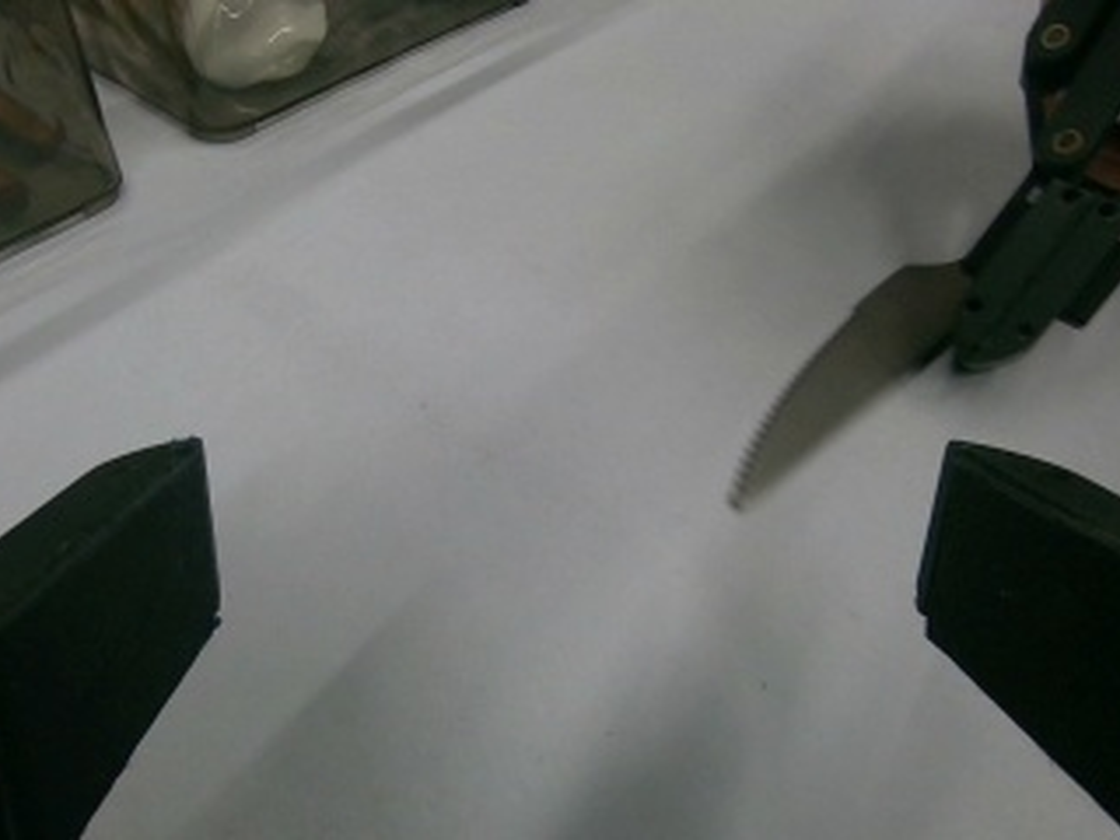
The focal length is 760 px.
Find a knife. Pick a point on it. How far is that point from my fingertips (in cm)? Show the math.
Where the fingertips would meet: pixel (565, 470), depth: about 11.4 cm
Knife: pixel (834, 379), depth: about 17.3 cm
Ahead = object depth - fingertip depth = 17.3 - 11.4 = 5.9 cm
Right of the fingertips: about 6.7 cm
Down from the fingertips: about -1.7 cm
Total distance = sqrt(ahead^2 + right^2 + down^2) = sqrt(5.9^2 + 6.7^2 + (-1.7)^2) = 9.1 cm
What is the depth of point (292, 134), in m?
0.21
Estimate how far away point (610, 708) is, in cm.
12.3
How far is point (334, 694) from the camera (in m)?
0.12
